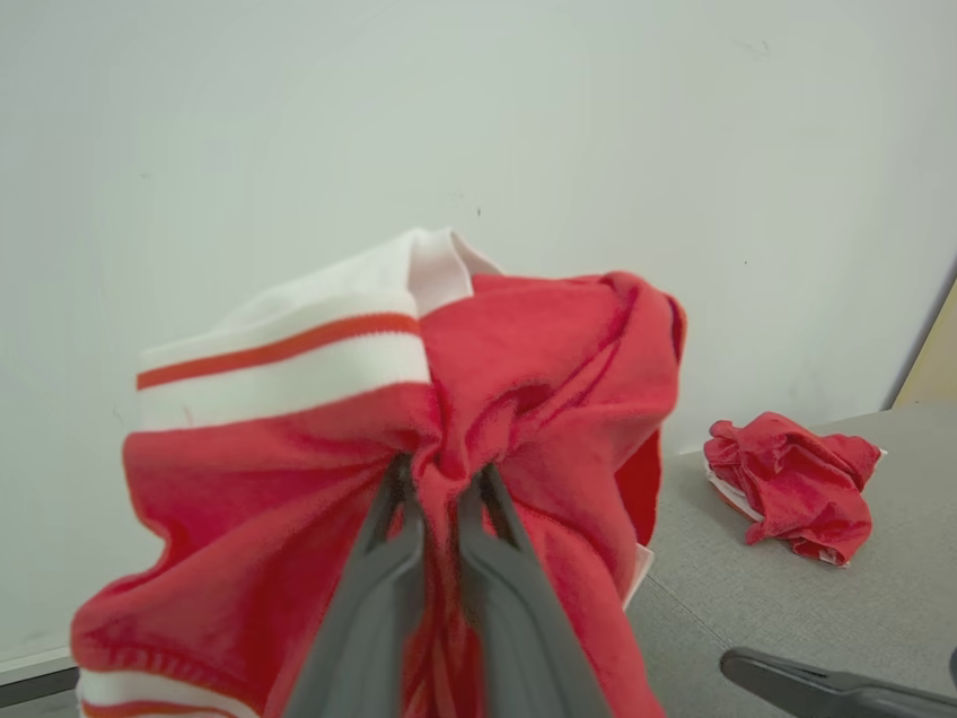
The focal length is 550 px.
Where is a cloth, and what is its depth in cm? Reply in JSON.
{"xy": [790, 474], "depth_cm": 54.6}
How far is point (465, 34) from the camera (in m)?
0.580
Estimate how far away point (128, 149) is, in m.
0.488
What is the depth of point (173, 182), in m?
0.515
